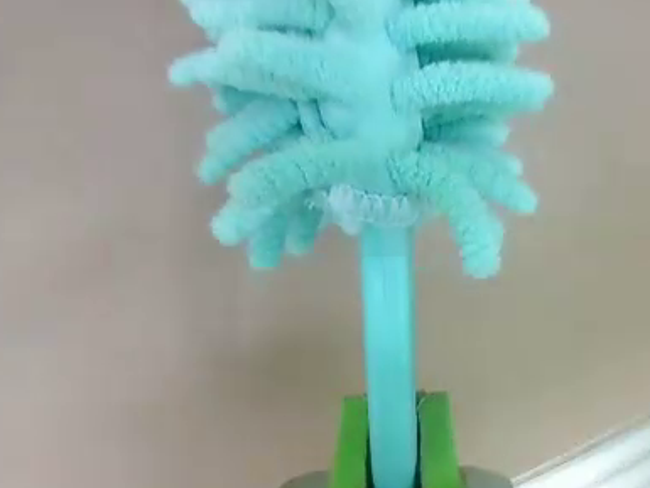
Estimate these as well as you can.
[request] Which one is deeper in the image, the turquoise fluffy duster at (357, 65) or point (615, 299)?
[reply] point (615, 299)
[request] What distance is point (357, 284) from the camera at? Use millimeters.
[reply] 248 millimeters
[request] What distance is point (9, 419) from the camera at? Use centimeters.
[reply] 25.1 centimeters
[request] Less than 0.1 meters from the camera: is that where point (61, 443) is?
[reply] no
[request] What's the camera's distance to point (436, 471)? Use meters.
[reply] 0.111 meters
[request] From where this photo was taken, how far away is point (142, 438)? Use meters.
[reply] 0.255 meters
